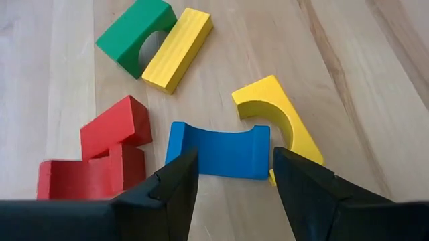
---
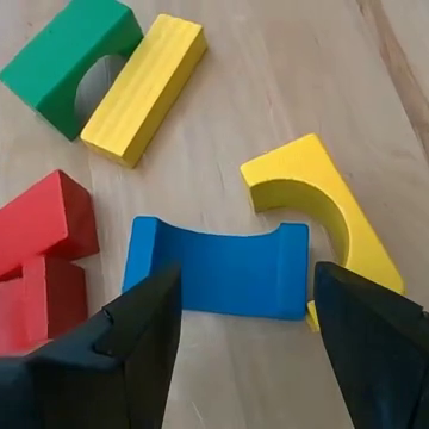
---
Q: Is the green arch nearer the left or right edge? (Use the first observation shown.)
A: Left
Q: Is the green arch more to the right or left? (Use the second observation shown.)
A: Left
